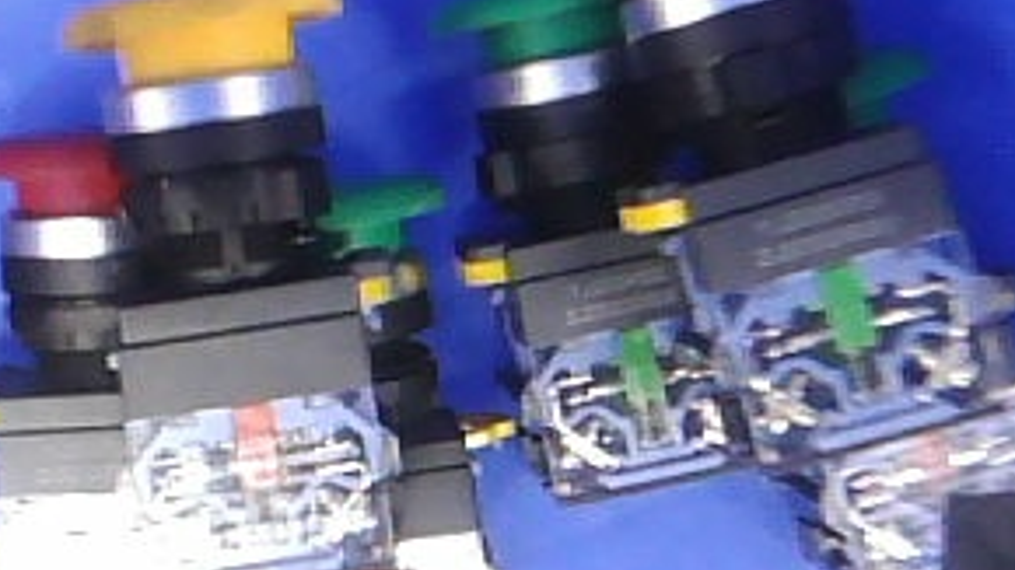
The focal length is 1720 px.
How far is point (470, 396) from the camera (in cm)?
26.6
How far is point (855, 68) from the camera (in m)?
0.216
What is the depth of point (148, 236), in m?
0.218
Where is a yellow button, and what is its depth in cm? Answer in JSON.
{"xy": [201, 19], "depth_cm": 21.3}
